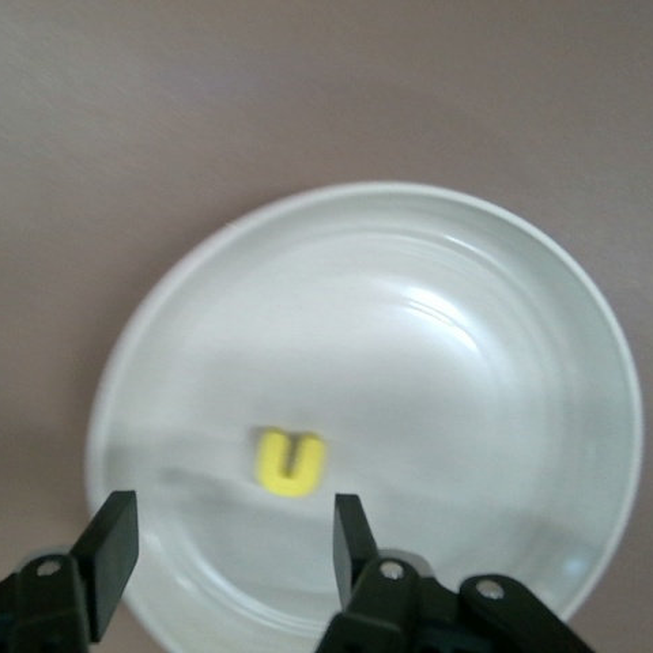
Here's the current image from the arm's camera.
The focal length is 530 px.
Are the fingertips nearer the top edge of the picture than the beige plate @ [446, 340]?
No.
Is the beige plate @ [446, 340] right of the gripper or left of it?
right
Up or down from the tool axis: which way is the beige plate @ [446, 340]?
Up.
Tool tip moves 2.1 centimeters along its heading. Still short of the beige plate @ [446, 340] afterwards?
Yes.
